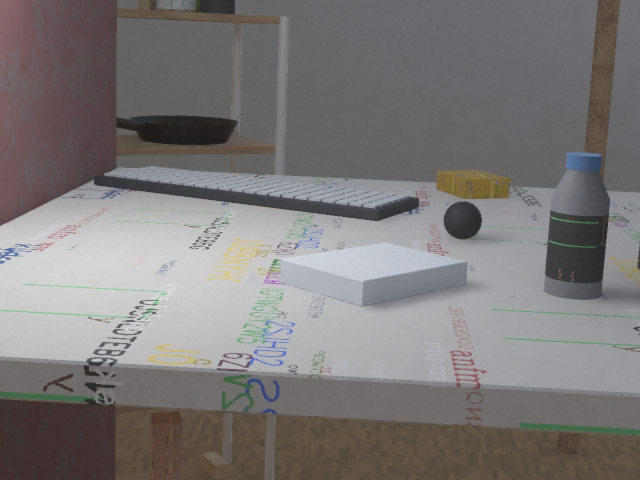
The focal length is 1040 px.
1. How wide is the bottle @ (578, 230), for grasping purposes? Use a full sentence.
From the image, the width of the bottle @ (578, 230) is estimated at 5.0 centimetres.
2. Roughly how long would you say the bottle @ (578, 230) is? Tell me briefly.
The longest side of the bottle @ (578, 230) is approximately 12.7 centimetres.
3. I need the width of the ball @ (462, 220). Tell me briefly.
The ball @ (462, 220) is approximately 4.1 centimetres in width.
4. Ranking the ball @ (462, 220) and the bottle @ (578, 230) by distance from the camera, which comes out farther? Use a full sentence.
Seen from the camera, of the ball @ (462, 220) and the bottle @ (578, 230) the further one is the ball.
